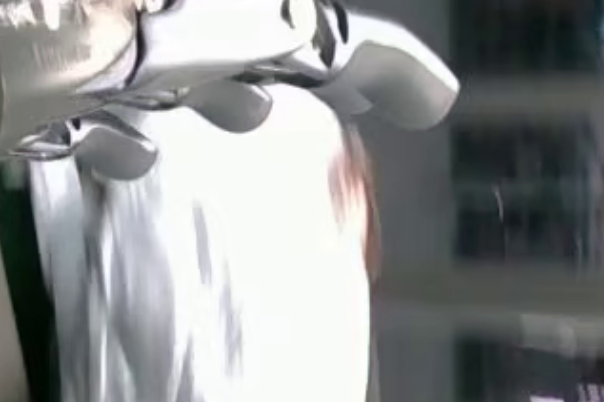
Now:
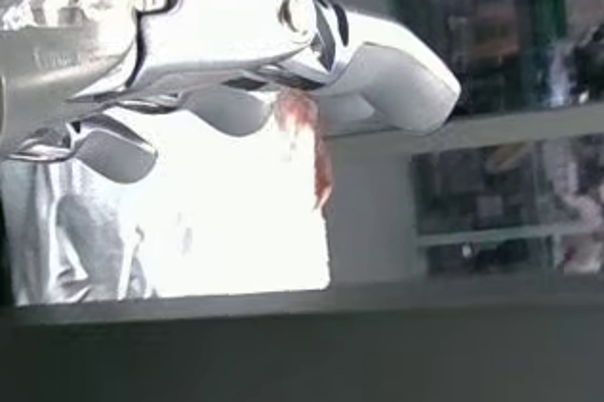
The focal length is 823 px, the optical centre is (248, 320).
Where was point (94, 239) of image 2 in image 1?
[147, 344]
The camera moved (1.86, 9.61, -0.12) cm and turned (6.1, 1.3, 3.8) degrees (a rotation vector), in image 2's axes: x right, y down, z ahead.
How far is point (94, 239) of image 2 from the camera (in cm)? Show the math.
Same point in image 1: (147, 344)
Lens distortion: small
Corrected for the turn = (147, 344) rotated by (-6.1, -1.3, -3.8) degrees = (132, 440)
Disparity in y = 440 − 239 = 201 px
Pixels from centre = 440 − 320 = 120 px
Depth = (focal length × move down − pixels from centre × move ahead) ÷ disparity = (823 × 9.61 − 120 × (-0.12)) ÷ 201 = (7909.03 − (-14.4)) ÷ 201 = 7923.43 ÷ 201 = 39.4 cm
